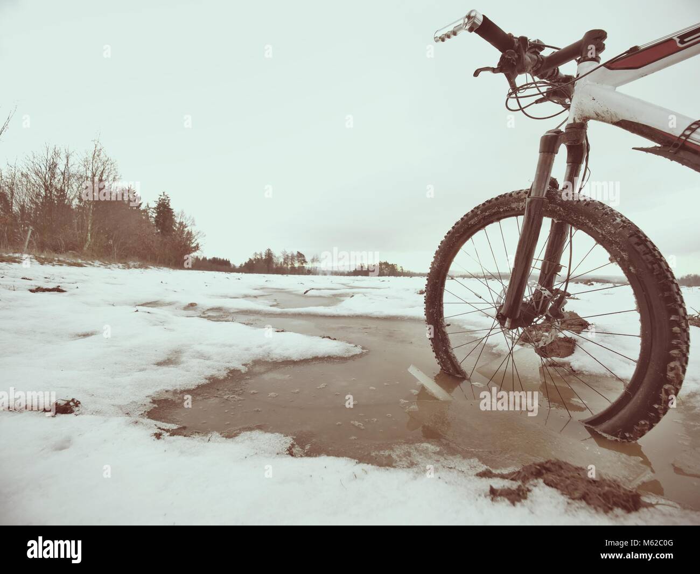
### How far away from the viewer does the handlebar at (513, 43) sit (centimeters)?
79

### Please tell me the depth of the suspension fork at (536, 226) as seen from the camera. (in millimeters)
745

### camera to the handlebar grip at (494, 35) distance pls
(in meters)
0.77

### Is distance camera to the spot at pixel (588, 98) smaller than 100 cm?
Yes

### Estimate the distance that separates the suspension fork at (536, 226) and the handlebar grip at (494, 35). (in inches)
17

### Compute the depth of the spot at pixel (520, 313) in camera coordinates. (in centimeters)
80

